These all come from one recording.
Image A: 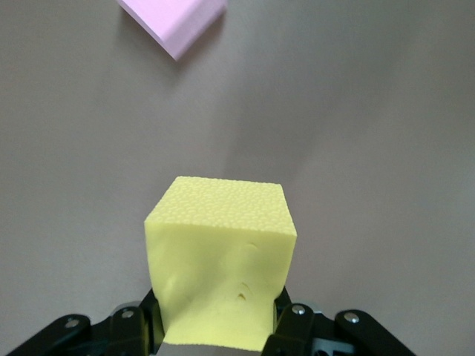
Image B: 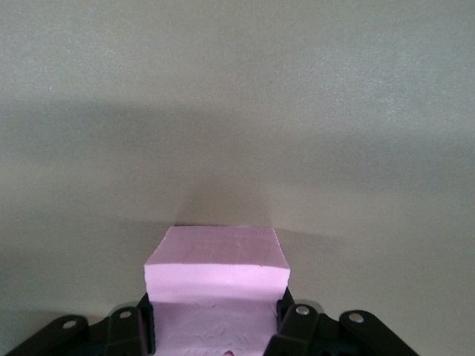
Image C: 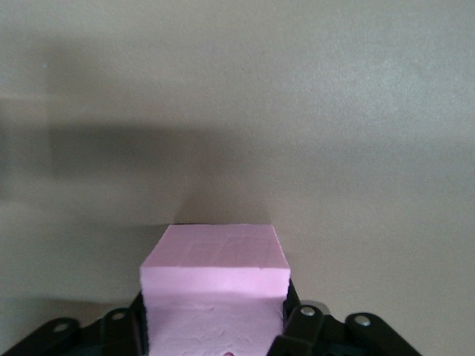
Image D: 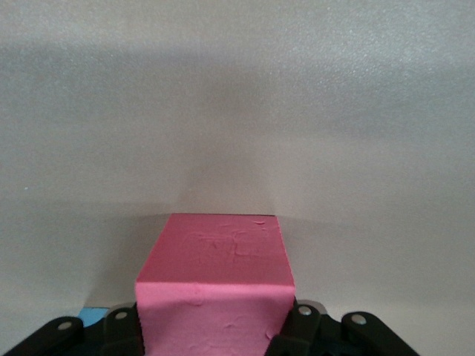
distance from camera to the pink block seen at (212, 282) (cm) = 10.4
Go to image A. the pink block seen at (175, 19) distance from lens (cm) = 18.8
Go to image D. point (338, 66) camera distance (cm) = 13.3
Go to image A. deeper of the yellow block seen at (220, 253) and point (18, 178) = point (18, 178)
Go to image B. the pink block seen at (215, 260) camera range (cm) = 12.2
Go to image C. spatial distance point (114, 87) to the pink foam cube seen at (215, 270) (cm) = 11.4
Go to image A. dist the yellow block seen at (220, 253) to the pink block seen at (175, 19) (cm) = 15.7
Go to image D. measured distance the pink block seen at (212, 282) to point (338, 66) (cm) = 11.0
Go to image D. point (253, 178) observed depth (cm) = 15.3
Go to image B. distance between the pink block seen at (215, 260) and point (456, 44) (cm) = 16.7
